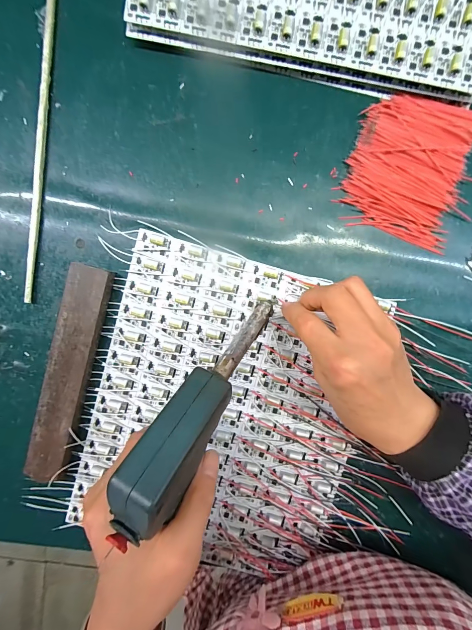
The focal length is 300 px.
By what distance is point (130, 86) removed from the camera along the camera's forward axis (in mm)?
260

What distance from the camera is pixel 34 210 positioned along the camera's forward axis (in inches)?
10.54

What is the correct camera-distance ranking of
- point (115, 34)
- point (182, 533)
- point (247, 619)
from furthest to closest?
point (115, 34) > point (247, 619) > point (182, 533)

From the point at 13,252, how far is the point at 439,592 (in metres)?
0.418

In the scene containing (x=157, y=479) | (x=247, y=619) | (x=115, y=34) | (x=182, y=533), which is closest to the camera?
(x=157, y=479)

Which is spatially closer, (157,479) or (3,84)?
(157,479)

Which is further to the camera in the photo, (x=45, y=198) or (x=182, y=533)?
(x=45, y=198)

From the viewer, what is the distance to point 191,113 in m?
0.262

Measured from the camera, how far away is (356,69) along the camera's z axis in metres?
0.243

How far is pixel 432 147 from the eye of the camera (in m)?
0.255

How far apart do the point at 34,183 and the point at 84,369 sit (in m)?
0.169

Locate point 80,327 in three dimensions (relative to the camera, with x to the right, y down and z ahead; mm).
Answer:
(-137, 11, 266)

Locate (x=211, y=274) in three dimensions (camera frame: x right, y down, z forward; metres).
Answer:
(-0.023, -0.037, 0.275)

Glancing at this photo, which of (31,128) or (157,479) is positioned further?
(31,128)

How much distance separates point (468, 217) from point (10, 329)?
429 mm

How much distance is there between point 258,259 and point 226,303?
0.049 meters

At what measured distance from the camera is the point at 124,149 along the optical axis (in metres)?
0.265

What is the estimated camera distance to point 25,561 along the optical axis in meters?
1.272

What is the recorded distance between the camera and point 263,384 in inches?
11.12

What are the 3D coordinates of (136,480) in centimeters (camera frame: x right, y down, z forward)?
(-4.7, 7.9, 14.4)

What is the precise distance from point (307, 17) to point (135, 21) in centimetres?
13.5

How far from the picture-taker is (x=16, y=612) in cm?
127.7

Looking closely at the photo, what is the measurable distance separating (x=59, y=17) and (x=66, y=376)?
30.4 centimetres
